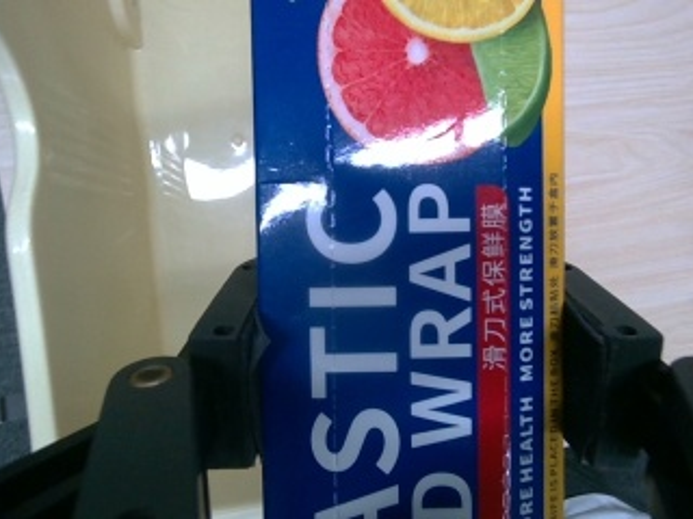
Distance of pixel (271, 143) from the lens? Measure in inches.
3.2 inches

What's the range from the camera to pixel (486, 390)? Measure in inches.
3.2 inches

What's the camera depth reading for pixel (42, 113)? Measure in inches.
8.3 inches

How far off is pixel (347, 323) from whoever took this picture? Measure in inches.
3.2 inches

